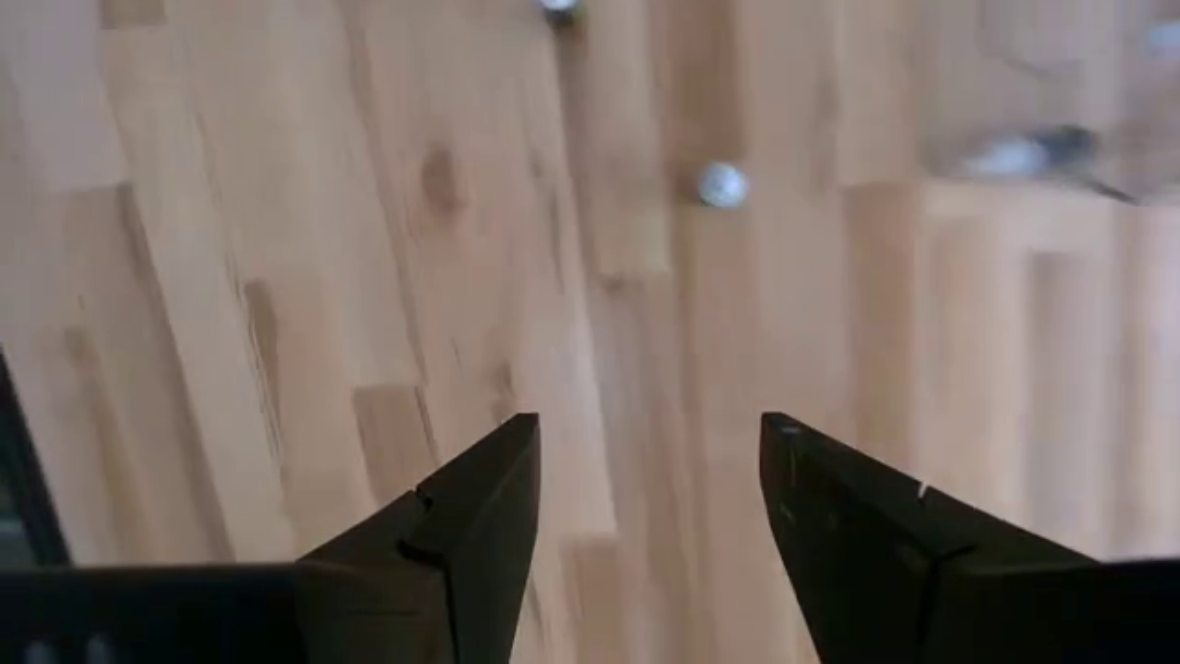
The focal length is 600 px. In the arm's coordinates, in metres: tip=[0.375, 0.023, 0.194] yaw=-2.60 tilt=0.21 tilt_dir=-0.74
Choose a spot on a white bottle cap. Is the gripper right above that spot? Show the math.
White bottle cap: at (721, 181)
Going straight down, the gripper lands at: (640, 311)
Offset right in the picture ~ 0.033 m
Offset up in the picture ~ 0.059 m
Picture right, in the arm's axes = (cos(yaw), sin(yaw)) = (cos(-2.60), sin(-2.60)) = (-0.857, -0.516)
Picture up, in the arm's axes = (-sin(yaw), cos(yaw)) = (0.516, -0.857)
Move = offset right * picture right + offset up * picture up = 0.033 * (-0.857, -0.516) + 0.059 * (0.516, -0.857) = (0.002, -0.068) m
Goal = tip + move = (0.375, 0.023) + (0.002, -0.068) = (0.377, -0.045) m
Distance to move = sqrt(0.002**2 + (-0.068)**2) = 0.068 m
Lined up (within 0.02 m)? 0.068 >= 0.02, so no
